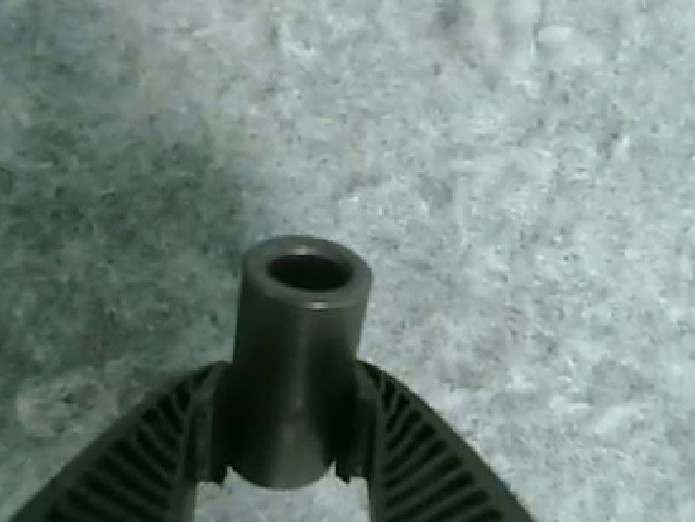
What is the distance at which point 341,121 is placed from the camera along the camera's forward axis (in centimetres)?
16.6

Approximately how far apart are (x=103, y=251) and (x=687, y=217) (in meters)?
0.134

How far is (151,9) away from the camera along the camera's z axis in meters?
0.162

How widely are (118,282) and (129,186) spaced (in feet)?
0.067

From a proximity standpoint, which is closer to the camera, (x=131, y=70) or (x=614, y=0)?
(x=131, y=70)

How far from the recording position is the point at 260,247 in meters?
0.116

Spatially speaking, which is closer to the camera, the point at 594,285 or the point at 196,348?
the point at 196,348

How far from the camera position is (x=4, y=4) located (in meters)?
0.155

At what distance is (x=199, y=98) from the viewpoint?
0.160 meters

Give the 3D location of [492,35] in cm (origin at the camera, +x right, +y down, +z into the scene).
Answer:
(3.5, -5.4, 18.0)

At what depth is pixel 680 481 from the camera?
6.52 inches

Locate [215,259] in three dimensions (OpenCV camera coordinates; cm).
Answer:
(-2.7, 0.0, 15.3)

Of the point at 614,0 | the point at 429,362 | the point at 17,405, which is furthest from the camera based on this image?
the point at 614,0

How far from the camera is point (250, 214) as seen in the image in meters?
0.157

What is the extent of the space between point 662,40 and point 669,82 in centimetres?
1.1

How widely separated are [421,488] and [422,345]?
0.063 meters

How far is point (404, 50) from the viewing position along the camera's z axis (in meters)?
0.174

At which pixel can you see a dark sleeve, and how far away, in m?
(301, 343), 0.108 m
